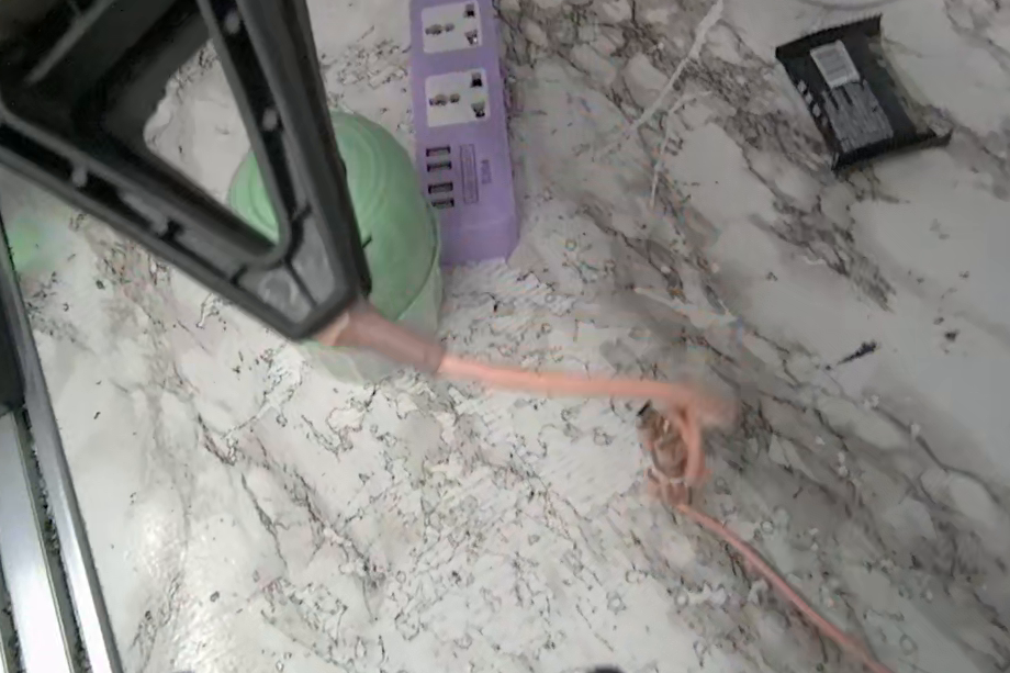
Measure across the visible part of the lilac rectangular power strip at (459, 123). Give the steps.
Actual size: about 5.0 cm
Opposite edges: (414, 128), (506, 119)
Size in the image = sqrt((506 - 414)^2 + (128 - 119)^2) = 92 px
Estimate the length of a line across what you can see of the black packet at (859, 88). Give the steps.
Actual size: about 7.6 cm
Opposite edges: (829, 28), (892, 152)
Size in the image = sqrt((892 - 829)^2 + (152 - 28)^2) = 139 px
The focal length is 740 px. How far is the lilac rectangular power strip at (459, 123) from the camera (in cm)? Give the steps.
Distance = focal length * actual size / size in the image = 740 * 5.0 / 92 = 40.2 cm
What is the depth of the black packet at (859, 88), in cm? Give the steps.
Distance = focal length * actual size / size in the image = 740 * 7.6 / 139 = 40.5 cm
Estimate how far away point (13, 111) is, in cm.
12.5
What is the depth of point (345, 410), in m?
0.374
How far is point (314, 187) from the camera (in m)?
0.129
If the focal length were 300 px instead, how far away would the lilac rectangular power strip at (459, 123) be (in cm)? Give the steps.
Distance = focal length * actual size / size in the image = 300 * 5.0 / 92 = 16.3 cm
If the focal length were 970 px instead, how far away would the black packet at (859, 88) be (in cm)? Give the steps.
Distance = focal length * actual size / size in the image = 970 * 7.6 / 139 = 53.0 cm
